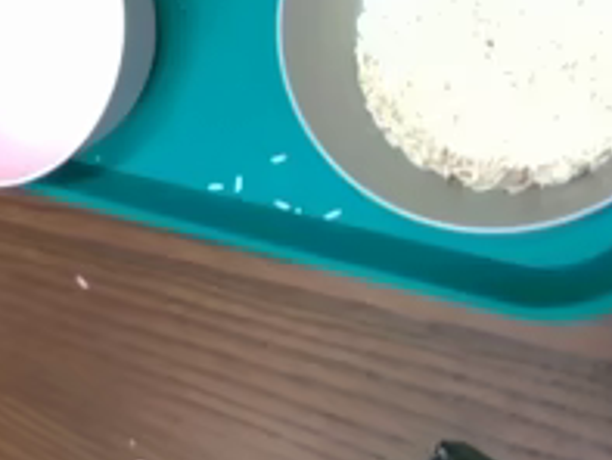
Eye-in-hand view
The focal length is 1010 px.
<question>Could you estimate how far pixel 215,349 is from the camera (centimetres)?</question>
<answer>38.9 cm.</answer>
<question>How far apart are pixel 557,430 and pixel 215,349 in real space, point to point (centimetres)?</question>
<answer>11.8 cm.</answer>
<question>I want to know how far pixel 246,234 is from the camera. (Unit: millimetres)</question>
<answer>367 mm.</answer>
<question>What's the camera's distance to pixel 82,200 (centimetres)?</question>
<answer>38.8 cm.</answer>
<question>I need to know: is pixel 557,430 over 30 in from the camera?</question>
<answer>No.</answer>
